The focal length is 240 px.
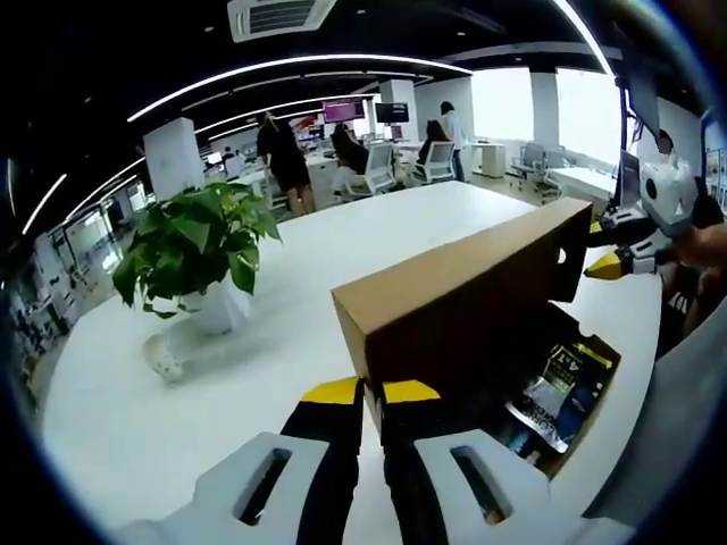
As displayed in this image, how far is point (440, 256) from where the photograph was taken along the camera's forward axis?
0.412 feet

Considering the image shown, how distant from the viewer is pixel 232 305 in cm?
42.6

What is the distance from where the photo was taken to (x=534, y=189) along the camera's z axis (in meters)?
3.63

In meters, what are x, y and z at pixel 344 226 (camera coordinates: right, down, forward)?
(-0.094, -0.156, 0.828)

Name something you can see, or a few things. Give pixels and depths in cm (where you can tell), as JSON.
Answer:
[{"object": "packet", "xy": [562, 386], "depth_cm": 19.2}, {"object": "leafy green potted plant", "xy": [194, 245]}, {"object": "brown cardboard shoe box", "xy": [478, 301]}]

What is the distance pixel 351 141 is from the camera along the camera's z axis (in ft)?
8.44

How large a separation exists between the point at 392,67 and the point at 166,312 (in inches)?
256.38

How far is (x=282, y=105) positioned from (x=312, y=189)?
4.27 metres

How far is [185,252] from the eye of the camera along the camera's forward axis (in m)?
0.29

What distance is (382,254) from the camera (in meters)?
0.63

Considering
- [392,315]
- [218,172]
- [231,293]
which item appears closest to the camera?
[392,315]

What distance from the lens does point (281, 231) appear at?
876mm

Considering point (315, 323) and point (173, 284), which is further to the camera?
point (315, 323)

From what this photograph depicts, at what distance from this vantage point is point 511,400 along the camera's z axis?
0.20 meters

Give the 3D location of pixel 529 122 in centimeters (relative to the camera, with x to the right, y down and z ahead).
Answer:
(329.7, -311.0, 348.1)

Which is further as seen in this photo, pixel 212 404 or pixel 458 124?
pixel 458 124

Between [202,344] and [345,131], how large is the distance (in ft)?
9.47

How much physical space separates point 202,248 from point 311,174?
2909 millimetres
